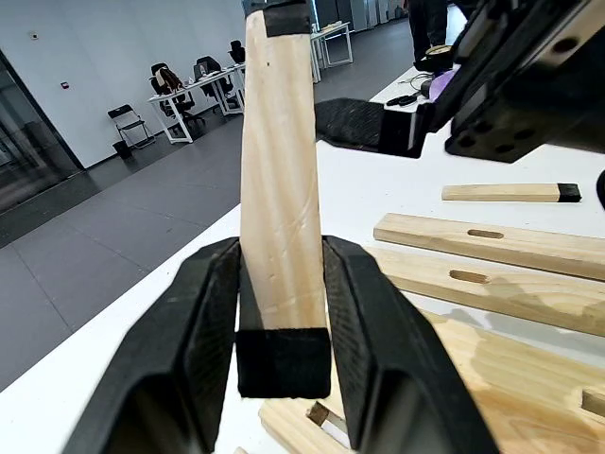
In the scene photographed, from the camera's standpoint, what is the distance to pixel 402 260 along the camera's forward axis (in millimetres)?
323

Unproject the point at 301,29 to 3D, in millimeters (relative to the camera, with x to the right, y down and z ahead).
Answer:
(0, -83, 114)

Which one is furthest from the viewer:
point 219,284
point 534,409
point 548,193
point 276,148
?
point 548,193

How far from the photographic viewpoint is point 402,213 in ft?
1.386

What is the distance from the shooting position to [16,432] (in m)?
0.305

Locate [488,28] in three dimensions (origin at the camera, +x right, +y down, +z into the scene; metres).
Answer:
(0.085, -0.096, 0.129)

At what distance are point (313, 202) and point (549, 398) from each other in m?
0.208

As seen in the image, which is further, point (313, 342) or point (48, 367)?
point (48, 367)

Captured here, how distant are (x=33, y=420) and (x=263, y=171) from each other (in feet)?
1.383

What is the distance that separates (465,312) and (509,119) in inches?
8.19

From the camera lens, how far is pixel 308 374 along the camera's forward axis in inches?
3.38

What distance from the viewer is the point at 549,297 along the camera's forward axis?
0.243 metres

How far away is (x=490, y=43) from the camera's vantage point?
12.4cm

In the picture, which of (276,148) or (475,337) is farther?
(475,337)

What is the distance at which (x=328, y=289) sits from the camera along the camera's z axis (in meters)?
0.086

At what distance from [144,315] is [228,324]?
23mm

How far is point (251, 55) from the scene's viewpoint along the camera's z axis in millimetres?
114

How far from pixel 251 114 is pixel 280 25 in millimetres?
40

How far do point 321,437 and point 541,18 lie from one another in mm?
244

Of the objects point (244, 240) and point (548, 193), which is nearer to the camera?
point (244, 240)

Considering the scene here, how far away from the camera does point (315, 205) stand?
0.098 meters

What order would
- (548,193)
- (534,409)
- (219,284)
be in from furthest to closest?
(548,193) → (534,409) → (219,284)

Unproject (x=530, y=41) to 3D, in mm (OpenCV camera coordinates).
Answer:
(76, -66, 93)
